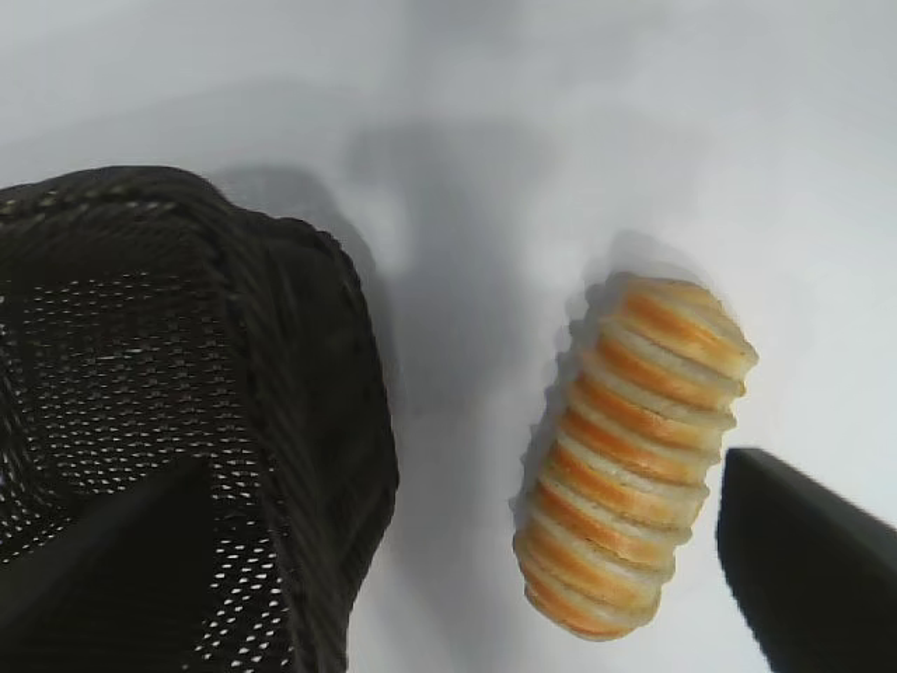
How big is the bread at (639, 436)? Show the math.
Real size: about 13.8 cm
Edges: (568, 630), (696, 286)
Size in the image = sqrt((696 - 568)^2 + (630 - 286)^2) = 367 px
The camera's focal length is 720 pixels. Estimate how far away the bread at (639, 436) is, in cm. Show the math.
Distance = focal length * real size / size in the image = 720 * 13.8 / 367 = 27.1 cm
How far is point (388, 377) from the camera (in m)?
0.349
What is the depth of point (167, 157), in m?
0.395
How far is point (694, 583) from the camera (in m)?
0.289
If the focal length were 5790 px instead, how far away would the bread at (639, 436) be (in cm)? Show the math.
Distance = focal length * real size / size in the image = 5790 * 13.8 / 367 = 217.7 cm
